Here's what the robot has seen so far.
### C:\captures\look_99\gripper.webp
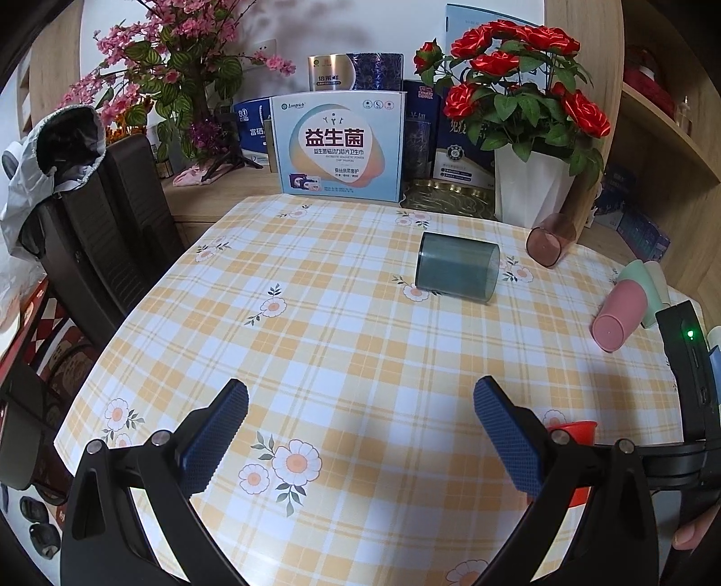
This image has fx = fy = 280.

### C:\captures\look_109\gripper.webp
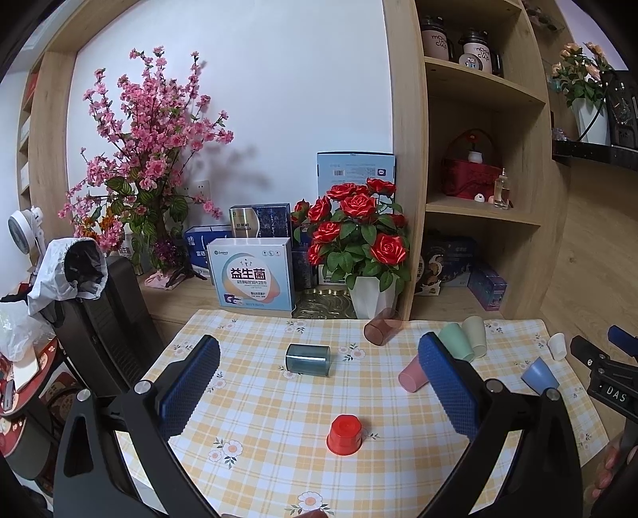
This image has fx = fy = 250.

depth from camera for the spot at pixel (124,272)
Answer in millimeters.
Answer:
approx. 643 mm
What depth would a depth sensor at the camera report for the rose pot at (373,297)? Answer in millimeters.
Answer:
approx. 655 mm
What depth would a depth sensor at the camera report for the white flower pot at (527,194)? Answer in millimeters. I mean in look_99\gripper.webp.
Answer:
approx. 390 mm
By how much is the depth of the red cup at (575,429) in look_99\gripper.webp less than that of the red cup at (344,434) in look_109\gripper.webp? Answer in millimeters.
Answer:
186 mm
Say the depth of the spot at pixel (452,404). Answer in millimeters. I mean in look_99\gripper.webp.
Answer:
approx. 227 mm
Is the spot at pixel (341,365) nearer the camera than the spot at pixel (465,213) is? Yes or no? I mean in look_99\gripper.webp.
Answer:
yes
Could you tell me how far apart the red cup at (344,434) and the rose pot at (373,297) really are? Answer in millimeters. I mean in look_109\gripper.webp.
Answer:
approx. 394 mm
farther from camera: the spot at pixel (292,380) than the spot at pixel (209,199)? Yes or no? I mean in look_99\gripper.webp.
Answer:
no
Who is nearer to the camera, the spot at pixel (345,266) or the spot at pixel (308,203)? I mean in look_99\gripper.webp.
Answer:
the spot at pixel (345,266)
